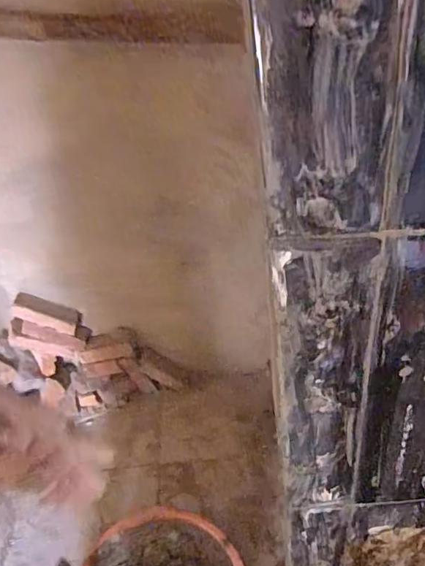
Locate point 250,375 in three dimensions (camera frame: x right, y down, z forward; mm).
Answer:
(133, 319, 1699)

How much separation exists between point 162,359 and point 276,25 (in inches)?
60.59

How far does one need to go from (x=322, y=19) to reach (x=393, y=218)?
0.334 feet

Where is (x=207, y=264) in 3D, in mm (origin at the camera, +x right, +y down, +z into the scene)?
(2, -31, 1626)

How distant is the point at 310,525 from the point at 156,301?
124.9 cm

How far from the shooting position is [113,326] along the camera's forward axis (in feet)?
5.70

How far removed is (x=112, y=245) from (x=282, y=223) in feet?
4.49

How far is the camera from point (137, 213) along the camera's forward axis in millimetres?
1591

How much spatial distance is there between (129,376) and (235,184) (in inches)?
28.08

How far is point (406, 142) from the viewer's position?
288 millimetres

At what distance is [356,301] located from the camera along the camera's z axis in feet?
1.11

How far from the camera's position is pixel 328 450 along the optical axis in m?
0.42

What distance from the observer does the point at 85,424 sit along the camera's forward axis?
5.687 ft

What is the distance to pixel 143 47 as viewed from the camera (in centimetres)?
130.6

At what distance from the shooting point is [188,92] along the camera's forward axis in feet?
4.50

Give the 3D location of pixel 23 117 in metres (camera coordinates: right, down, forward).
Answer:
(-0.406, -0.336, 1.455)

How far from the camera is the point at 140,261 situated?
1.66 m

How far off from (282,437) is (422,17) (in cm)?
29.4
